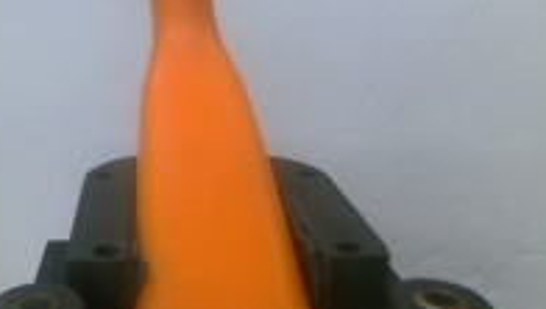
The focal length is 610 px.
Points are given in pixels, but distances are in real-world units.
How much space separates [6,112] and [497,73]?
19.5cm

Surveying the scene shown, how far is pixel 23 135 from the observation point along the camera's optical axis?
0.786ft

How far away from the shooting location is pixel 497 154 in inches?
7.63

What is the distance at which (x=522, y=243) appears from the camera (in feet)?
0.548

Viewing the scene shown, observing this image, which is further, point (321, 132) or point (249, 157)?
point (321, 132)

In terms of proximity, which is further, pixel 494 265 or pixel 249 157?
pixel 494 265

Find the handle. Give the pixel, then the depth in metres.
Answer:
(213, 185), 0.093 metres

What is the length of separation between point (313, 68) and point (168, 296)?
7.03 inches

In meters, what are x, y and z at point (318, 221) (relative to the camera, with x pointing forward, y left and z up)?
(0.088, -0.006, -0.010)

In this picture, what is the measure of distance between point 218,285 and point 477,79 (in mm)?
169

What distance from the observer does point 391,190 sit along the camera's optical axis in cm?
18.7

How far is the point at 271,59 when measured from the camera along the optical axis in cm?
25.6

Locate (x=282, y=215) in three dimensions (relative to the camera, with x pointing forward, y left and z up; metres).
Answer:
(0.092, -0.001, -0.009)

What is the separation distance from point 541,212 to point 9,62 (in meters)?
0.245

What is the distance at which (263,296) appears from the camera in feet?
0.257

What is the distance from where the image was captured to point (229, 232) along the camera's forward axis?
86 mm

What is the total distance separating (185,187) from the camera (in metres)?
0.093

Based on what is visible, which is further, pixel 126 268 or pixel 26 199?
pixel 26 199
